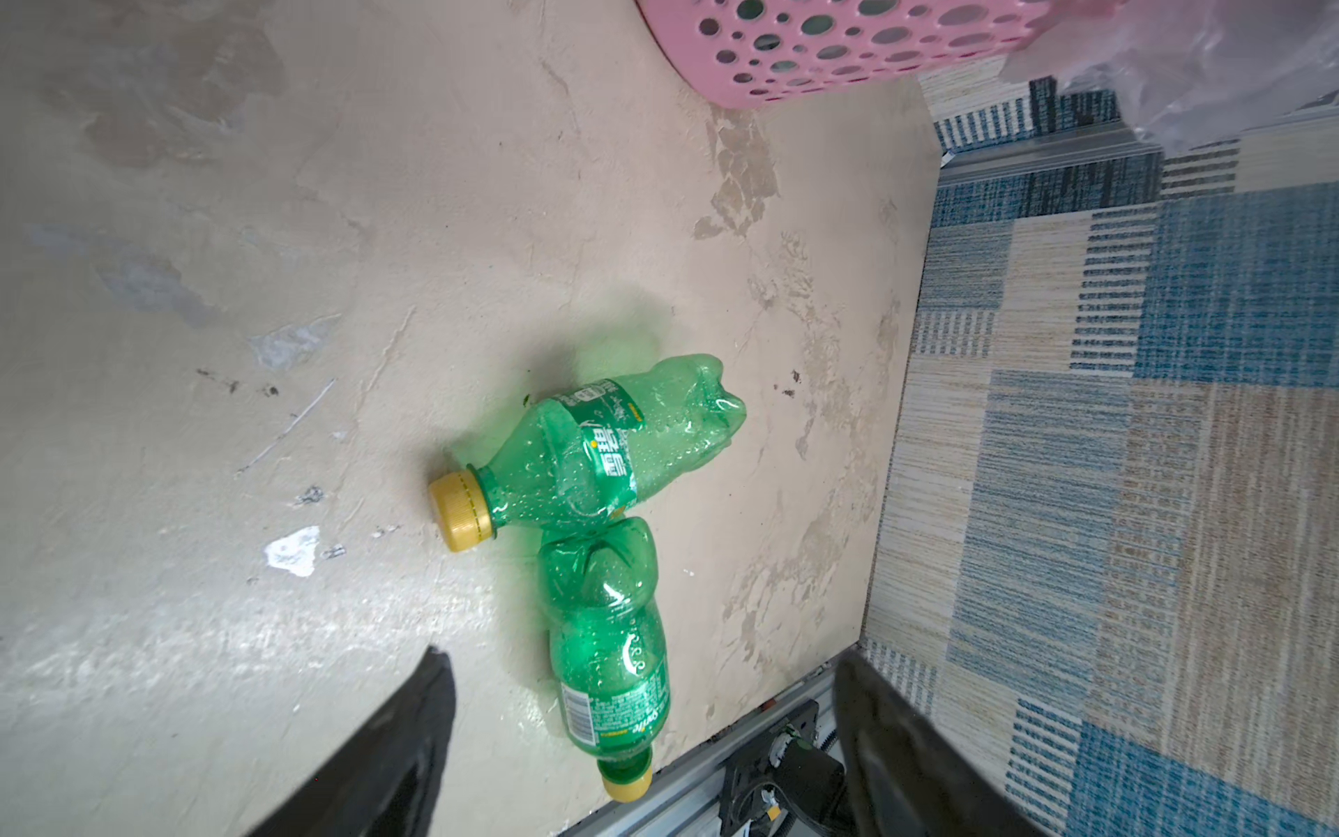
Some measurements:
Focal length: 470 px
With an aperture of 4 in, is the gripper too narrow for the green bottle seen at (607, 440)?
Answer:
nope
with the green bottle as reference, is the pink bin seen at (750, 50) up or down in the image
Answer:
up
Does the pink bin seen at (750, 50) need to move down or up in the image so that it reaches the barcode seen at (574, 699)?
Answer:
down
